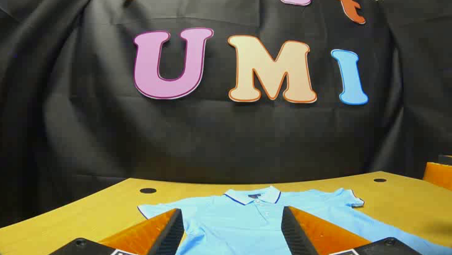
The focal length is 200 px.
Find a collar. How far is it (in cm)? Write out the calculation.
Position in the image: (267, 194)
Opposite edges: (228, 197), (280, 194)
Apparent size = √((280 − 228)² + (197 − 194)²) = 52 px
Real size ≈ 14.8 cm
Distance = focal length × real size / apparent size = 200 × 14.8 / 52 = 56.9 cm
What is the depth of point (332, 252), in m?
0.07
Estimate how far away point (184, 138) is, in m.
0.67
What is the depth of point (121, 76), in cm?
65.1
